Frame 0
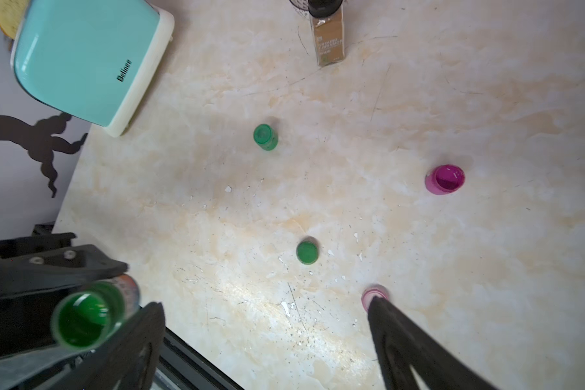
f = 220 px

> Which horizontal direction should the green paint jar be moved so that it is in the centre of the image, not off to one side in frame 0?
right
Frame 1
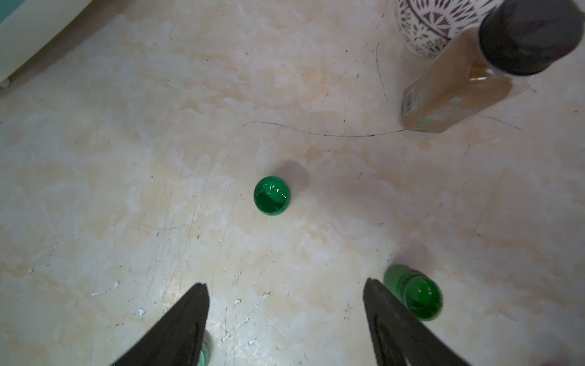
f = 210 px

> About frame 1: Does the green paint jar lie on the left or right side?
right
